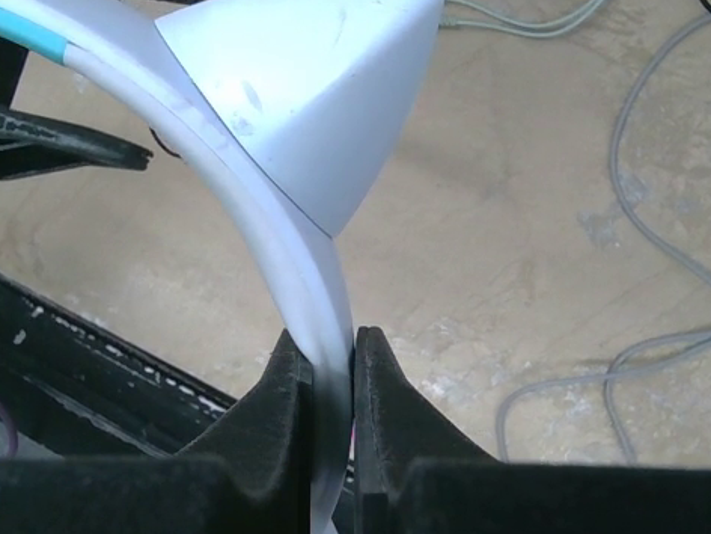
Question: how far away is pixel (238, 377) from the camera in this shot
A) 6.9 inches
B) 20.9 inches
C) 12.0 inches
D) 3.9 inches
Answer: B

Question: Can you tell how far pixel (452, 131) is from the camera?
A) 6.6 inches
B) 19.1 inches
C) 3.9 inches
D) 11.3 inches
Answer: B

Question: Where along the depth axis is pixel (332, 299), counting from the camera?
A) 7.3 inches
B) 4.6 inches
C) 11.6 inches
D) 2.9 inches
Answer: B

